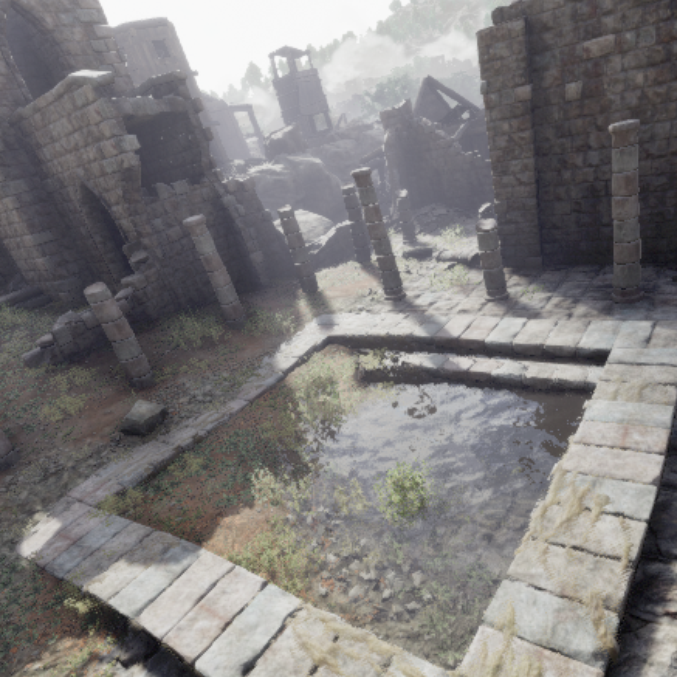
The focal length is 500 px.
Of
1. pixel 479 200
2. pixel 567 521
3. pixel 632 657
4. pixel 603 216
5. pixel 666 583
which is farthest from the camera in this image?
pixel 479 200

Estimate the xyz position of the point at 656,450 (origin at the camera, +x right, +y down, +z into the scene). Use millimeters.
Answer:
(4413, 1543, 6301)

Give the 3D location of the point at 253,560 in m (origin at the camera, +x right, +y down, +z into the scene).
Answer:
(-1.25, 3.34, 7.31)

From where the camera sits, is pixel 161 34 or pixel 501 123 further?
pixel 161 34

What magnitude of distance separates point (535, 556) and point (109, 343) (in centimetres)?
1341

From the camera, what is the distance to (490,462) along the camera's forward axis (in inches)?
316

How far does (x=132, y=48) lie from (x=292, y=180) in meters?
12.4

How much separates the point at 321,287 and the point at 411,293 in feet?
12.1

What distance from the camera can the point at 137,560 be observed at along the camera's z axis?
748 centimetres

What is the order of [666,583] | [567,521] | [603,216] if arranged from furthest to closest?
[603,216], [567,521], [666,583]

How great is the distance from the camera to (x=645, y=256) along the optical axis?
534 inches

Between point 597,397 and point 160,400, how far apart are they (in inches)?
388

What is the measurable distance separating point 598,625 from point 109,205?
1699cm

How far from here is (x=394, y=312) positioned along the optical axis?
49.6 feet

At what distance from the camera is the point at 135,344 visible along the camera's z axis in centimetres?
1312

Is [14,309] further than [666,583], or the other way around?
[14,309]

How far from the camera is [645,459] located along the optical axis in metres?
6.20

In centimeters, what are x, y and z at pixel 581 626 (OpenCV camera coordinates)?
(248, 294, 453)

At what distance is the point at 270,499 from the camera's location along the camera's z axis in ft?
28.5

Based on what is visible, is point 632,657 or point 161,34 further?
point 161,34

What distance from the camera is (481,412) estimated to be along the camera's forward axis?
950 centimetres

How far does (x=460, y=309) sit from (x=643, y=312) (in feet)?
15.4

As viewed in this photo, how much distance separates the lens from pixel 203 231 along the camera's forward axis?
48.5 ft
